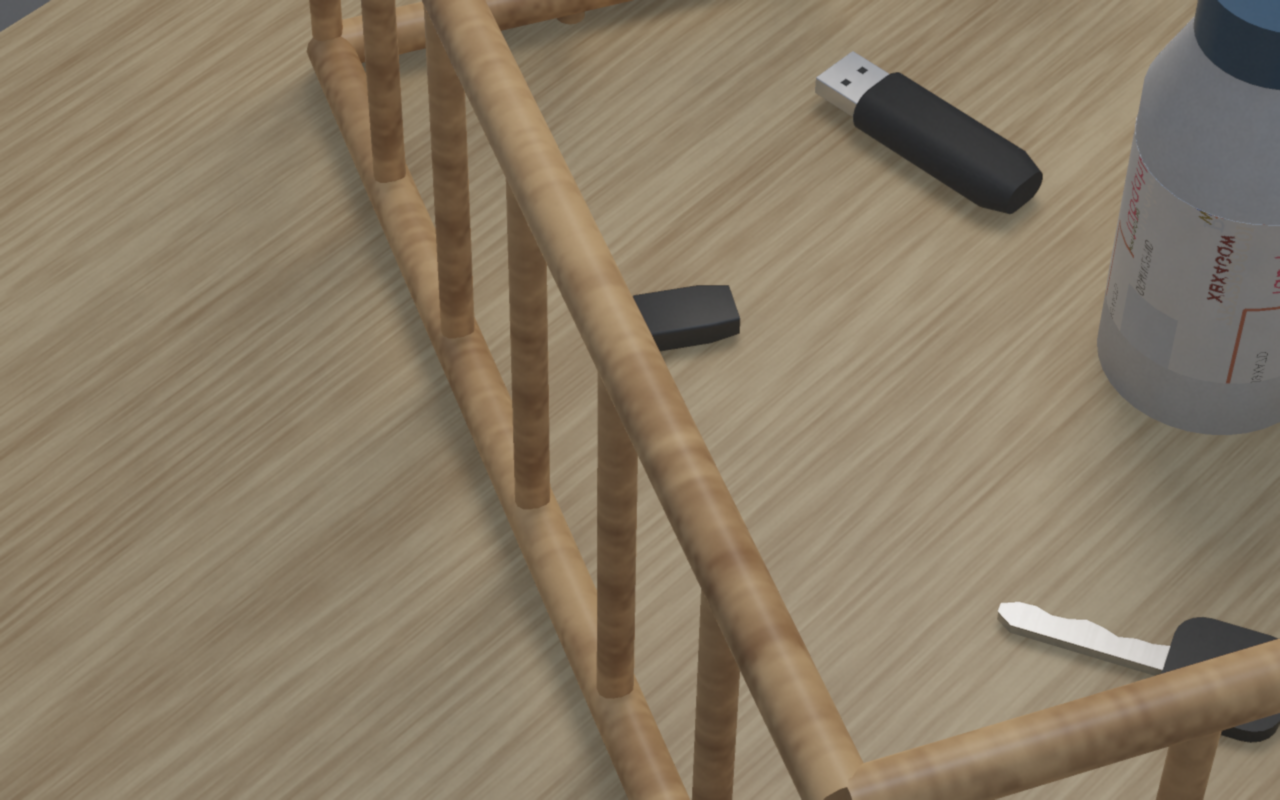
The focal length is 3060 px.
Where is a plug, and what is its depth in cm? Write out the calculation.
Pixel: (932, 134)
Opposite edges: (909, 161), (947, 102)
Span in the image = sqrt((947 - 909)^2 + (161 - 102)^2) = 70 px
Real span: about 1.5 cm
Depth = focal length * real span / span in the image = 3060 * 1.5 / 70 = 65.6 cm
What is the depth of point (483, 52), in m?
0.51
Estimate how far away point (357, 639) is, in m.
0.56
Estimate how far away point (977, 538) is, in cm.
57.3
